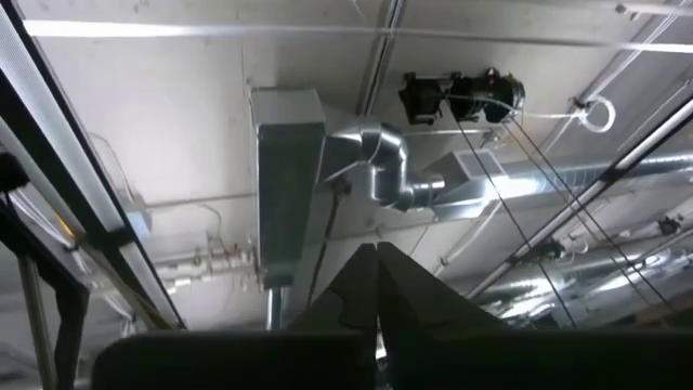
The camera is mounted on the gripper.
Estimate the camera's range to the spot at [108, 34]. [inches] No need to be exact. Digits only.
55

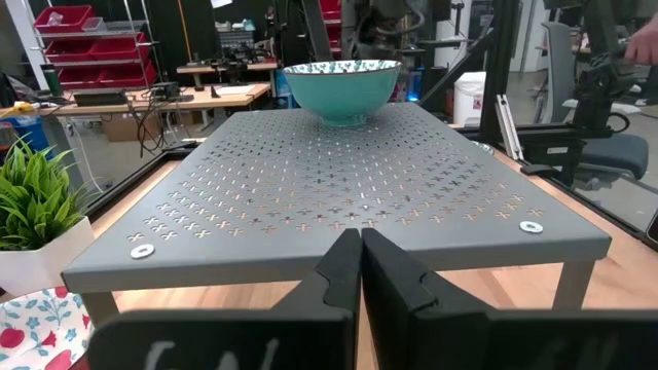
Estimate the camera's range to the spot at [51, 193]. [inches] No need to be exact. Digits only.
13

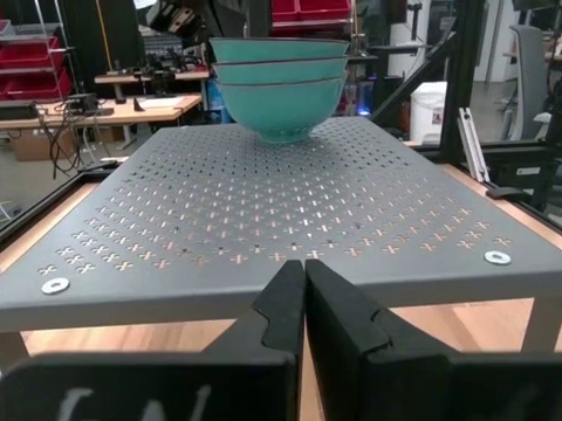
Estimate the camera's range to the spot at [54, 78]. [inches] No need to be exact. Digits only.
90

